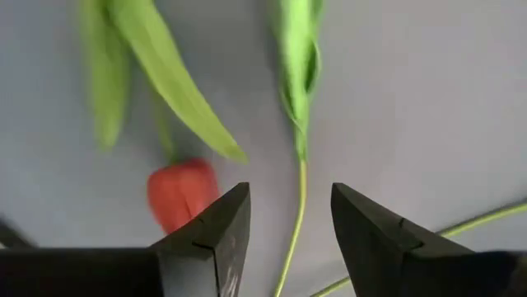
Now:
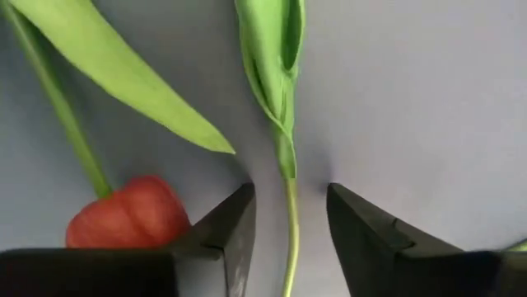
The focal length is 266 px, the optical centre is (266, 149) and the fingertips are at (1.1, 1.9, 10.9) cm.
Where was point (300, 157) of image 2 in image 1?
[312, 142]
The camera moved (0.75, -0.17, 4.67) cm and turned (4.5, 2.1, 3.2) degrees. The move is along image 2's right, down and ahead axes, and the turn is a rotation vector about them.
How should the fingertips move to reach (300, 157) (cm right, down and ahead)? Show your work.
Match in image 1: (312, 142)
Lens distortion: small
Corrected for the turn = (312, 142) rotated by (-4.5, -2.1, -3.2) degrees = (302, 161)
Disparity in y = 161 - 157 = 4 px, too small to triangulate
Estimated depth ~ 10.5 cm
Right of the camera = (x - centre x) * depth / focal length = (300 - 266) * 10.5 / 266 = 1.3 cm
Down from the camera = (y - centre y) * depth / focal length = (157 - 149) * 10.5 / 266 = 0.3 cm
Offset = (right, down, depth) - fingertips = (1.3, 0.3, 10.5) - (1.1, 1.9, 10.9) = (0.2, -1.6, -0.4) cm
Is that point where the fingertips would close? maybe
